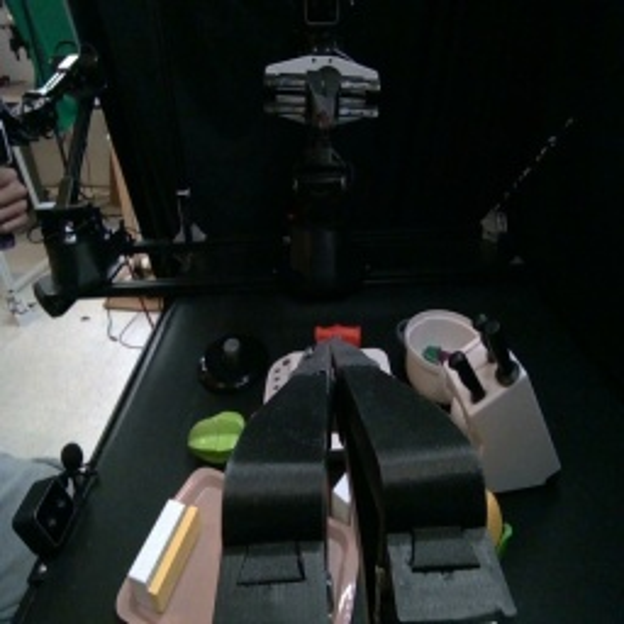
Work out whether the surface at x=181, y=393 or the surface at x=205, y=281 is the more distant one. Reply in plain English.
Answer: The more distant is the surface at x=205, y=281.
Are the camera and the surface at x=510, y=176 separated by more than 20 inches?
Answer: Yes.
How far back from the lens is the surface at x=393, y=259? I need it in inches. Reply in plain English.
Answer: Maybe 33.6 inches.
Which is closer to the camera if you compare the surface at x=605, y=374 and the surface at x=371, y=293? Reply in plain English.
Answer: The surface at x=605, y=374 is closer to the camera.
Work out how far the surface at x=435, y=232 is from the camera's viewpoint. I need it in inches. Reply in plain English.
Answer: About 35.4 inches.
